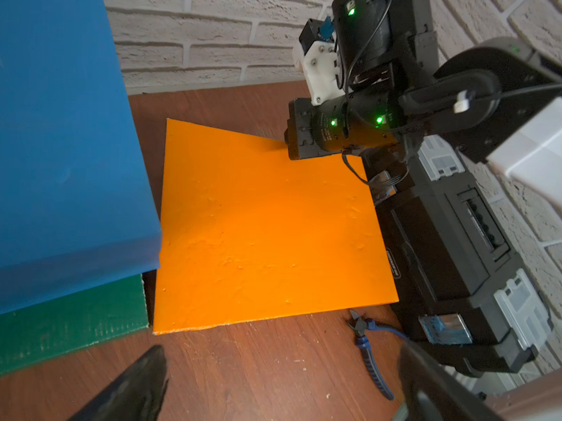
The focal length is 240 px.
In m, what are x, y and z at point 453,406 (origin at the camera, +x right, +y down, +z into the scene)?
(0.047, 0.050, 0.062)

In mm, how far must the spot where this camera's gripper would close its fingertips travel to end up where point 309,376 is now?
353

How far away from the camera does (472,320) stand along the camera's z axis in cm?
35.9

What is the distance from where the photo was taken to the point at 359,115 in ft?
0.743

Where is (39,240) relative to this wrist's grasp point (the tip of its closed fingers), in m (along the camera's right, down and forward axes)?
(-0.124, -0.038, 0.027)

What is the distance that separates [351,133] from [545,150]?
14.7cm

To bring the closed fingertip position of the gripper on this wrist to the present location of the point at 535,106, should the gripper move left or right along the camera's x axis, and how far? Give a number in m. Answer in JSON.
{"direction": "right", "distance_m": 0.177}

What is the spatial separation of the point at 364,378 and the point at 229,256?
334mm

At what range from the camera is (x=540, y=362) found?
497 mm

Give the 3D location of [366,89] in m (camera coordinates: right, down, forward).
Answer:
(0.080, -0.106, 0.222)

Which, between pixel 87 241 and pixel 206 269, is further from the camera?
pixel 206 269

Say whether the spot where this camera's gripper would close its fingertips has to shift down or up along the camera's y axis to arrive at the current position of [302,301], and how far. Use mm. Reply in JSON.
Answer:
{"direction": "down", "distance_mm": 61}

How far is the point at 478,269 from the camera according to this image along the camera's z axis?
0.370 metres

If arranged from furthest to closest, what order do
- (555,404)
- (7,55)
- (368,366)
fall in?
(368,366)
(555,404)
(7,55)

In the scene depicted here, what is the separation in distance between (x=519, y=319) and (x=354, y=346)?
26.1cm

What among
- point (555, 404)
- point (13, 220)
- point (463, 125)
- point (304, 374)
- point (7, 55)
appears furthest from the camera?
point (304, 374)

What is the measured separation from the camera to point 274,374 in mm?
361

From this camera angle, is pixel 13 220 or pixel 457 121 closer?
pixel 13 220

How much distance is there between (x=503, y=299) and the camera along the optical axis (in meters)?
0.367

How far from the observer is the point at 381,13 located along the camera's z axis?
20.2 centimetres

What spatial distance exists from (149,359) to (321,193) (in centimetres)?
32.4

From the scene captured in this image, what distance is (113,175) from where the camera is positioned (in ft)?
0.478

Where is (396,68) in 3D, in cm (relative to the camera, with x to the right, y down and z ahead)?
(9.9, -11.4, 20.3)

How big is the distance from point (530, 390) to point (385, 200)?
0.297m

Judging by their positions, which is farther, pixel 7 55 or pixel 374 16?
pixel 374 16

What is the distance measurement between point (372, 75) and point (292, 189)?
181 millimetres

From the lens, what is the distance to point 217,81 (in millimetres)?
546
